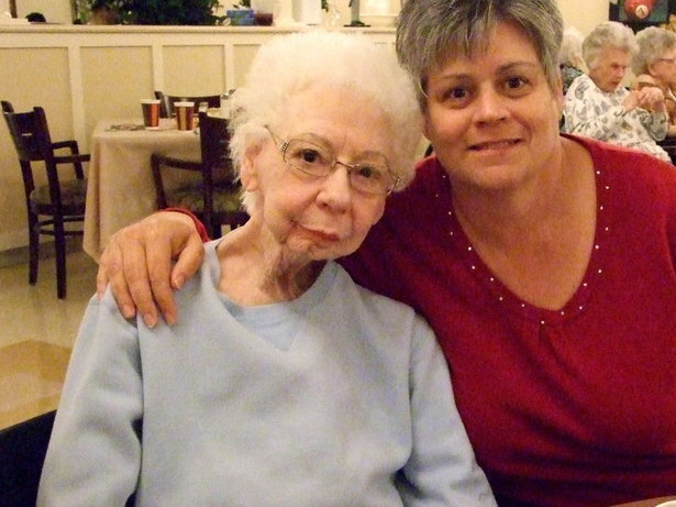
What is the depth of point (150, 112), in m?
5.06
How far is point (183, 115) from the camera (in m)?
5.00
